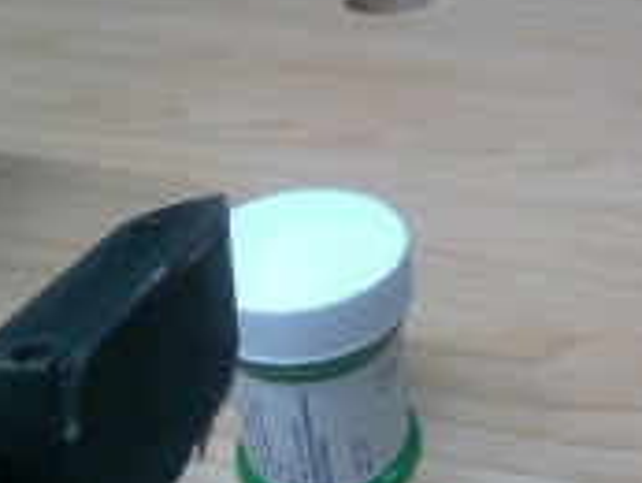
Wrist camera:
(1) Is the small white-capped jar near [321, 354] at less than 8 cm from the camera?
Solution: nope
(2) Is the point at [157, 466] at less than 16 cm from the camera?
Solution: yep
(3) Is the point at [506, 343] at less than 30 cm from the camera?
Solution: yep
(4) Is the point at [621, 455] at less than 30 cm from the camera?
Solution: yep
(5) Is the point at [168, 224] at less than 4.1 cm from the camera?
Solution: nope
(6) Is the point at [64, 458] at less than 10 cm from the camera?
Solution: yep
